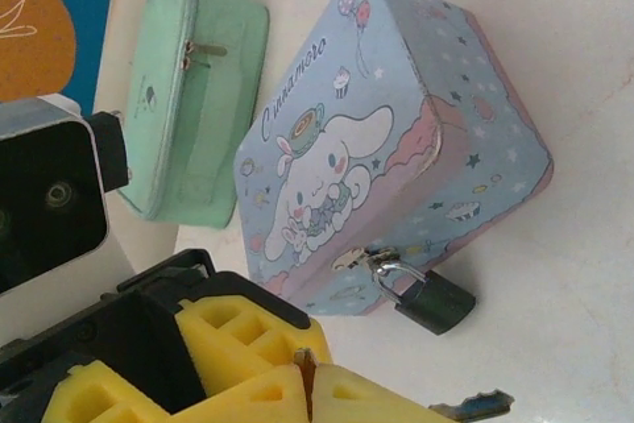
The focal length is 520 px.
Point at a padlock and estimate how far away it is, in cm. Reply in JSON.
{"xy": [431, 301], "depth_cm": 26.1}
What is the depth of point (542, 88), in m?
0.24
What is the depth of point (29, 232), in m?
0.14
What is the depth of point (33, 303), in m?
0.15
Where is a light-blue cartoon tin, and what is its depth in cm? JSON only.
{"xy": [411, 129], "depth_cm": 21.2}
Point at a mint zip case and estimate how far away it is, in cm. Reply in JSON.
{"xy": [201, 77], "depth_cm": 50.0}
